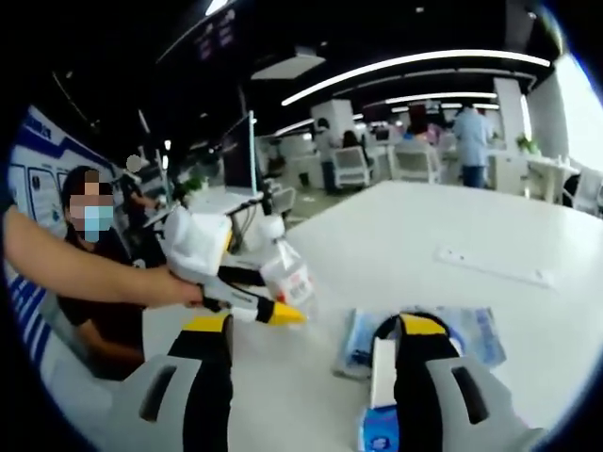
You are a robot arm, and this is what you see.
the point at (402, 143)/the point at (366, 183) farther from lens: the point at (366, 183)
depth at the point at (281, 201): 2.27 m
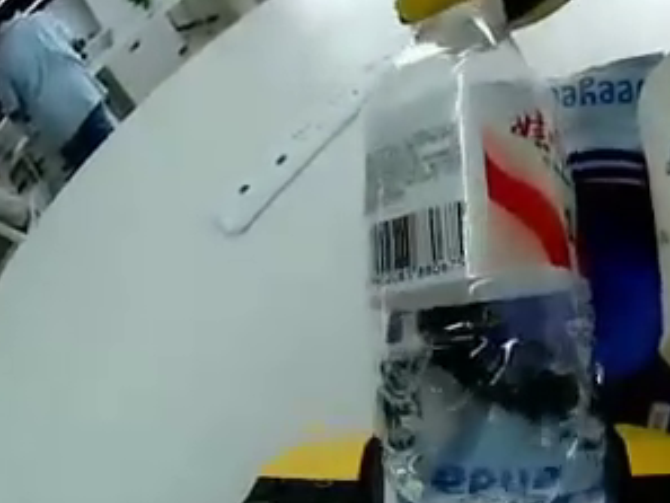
the white table @ (140, 357)/the blue packet @ (623, 244) farther from lens: the white table
depth at the point at (452, 170): 0.10 m
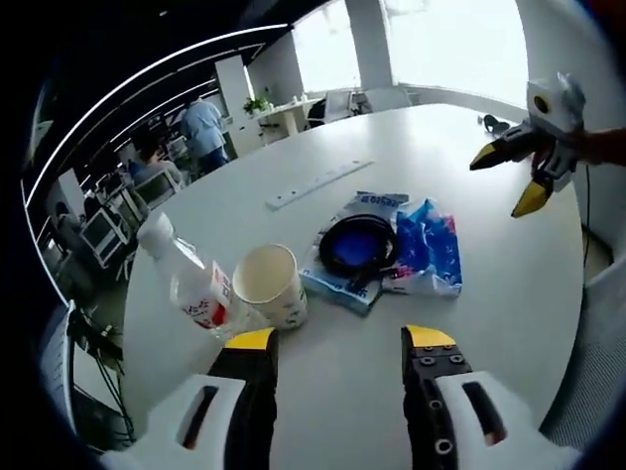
the blue printed pouch @ (428, 250)/the pale strip @ (318, 183) farther from lens: the pale strip
depth at the point at (265, 263): 0.23 m
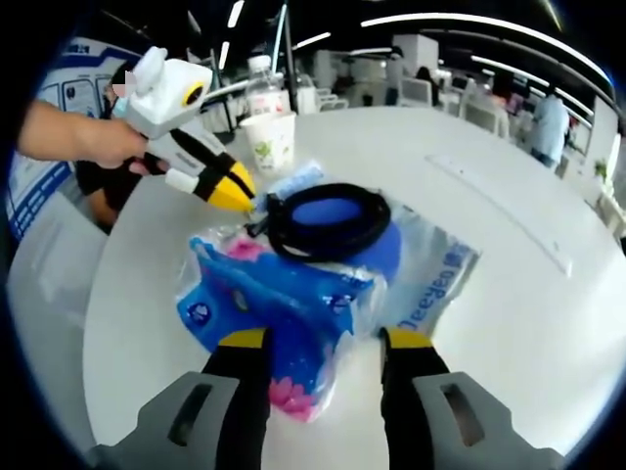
the tissue pack @ (275, 304)/the cup @ (269, 142) farther from lens: the cup
depth at the point at (201, 319): 0.12 m
